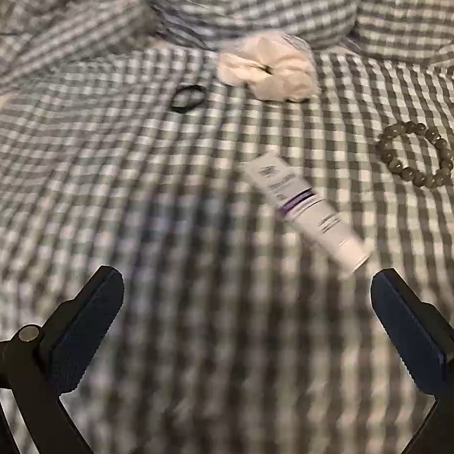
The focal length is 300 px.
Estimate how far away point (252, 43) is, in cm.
24.7
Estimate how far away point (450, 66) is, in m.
0.29
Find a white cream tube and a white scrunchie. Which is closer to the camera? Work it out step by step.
White cream tube: pixel (305, 211), depth ≈ 19.7 cm
White scrunchie: pixel (266, 72), depth ≈ 26.6 cm
Compare the depths: 19.7 < 26.6
Closer to the camera: white cream tube
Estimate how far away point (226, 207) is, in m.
0.21
